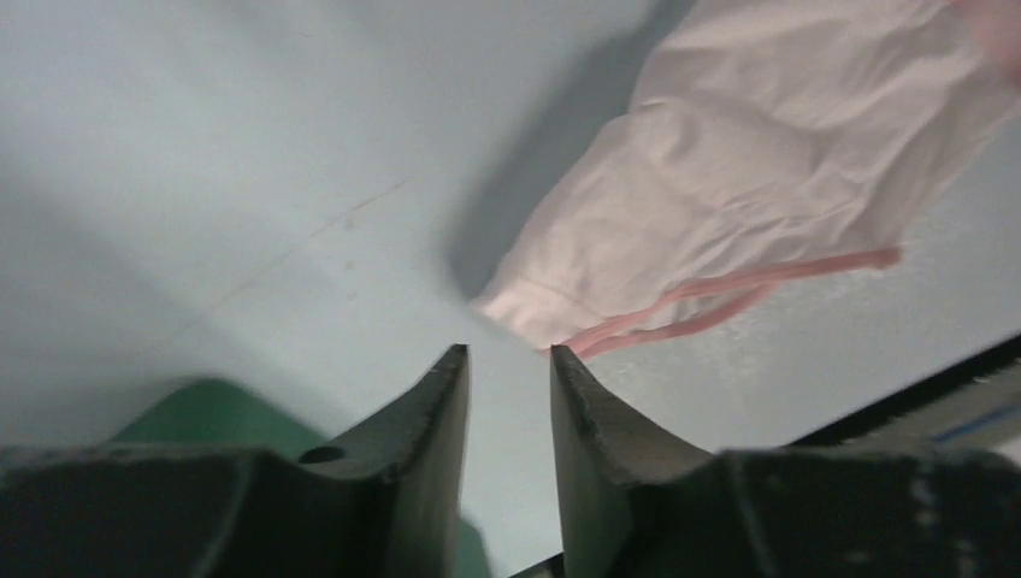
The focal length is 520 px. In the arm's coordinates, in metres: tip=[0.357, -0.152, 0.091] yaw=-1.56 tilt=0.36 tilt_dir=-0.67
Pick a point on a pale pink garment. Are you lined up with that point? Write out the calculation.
Pale pink garment: at (816, 107)
Spot straight below the gripper: (465, 228)
Gap right in the image ≈ 0.149 m
Gap up in the image ≈ 0.041 m
Image right, in the arm's axes = (cos(yaw), sin(yaw)) = (cos(-1.56), sin(-1.56)) = (0.011, -1.000)
Image up, in the arm's axes = (-sin(yaw), cos(yaw)) = (1.000, 0.011)
Move = gap right × image right + gap up × image up = 0.149 × (0.011, -1.000) + 0.041 × (1.000, 0.011) = (0.043, -0.149) m
New position = tip + move = (0.357, -0.152) + (0.043, -0.149) = (0.400, -0.301) m
Distance to move = √(0.043² + (-0.149)²) = 0.155 m
Lined up (within 0.02 m)? 0.155 ≥ 0.02, so no
